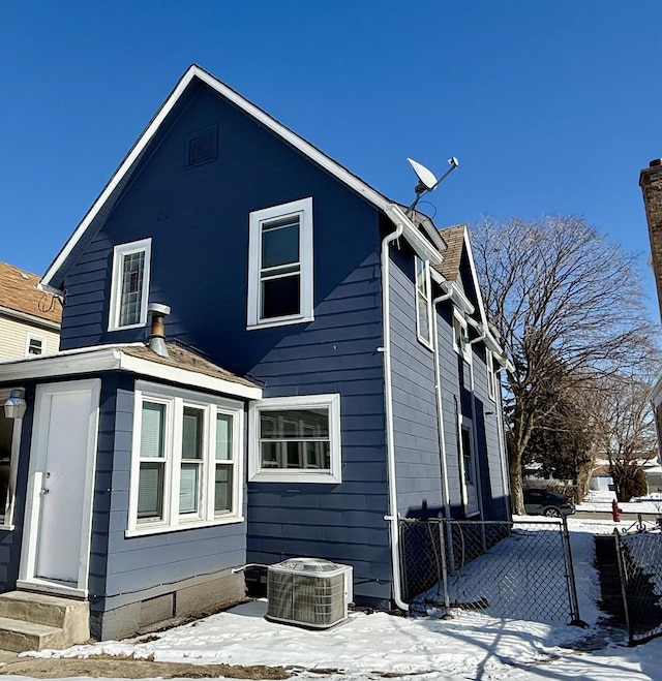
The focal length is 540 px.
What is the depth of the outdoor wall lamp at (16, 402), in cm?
666.8
